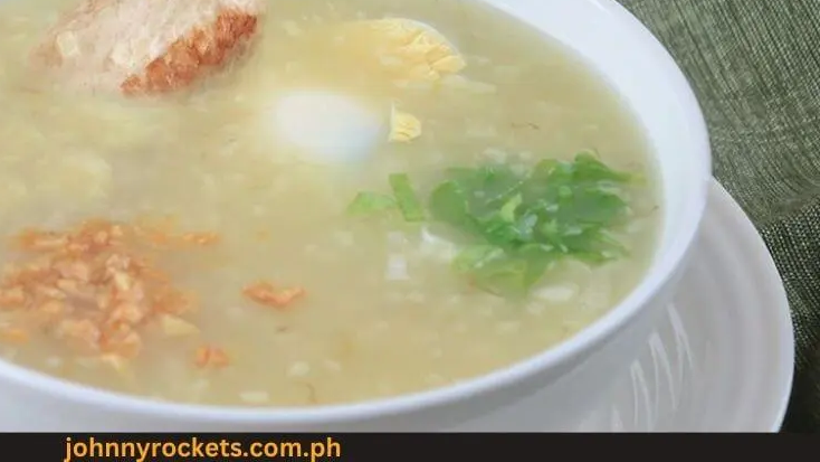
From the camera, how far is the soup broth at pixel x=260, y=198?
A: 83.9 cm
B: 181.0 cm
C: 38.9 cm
C
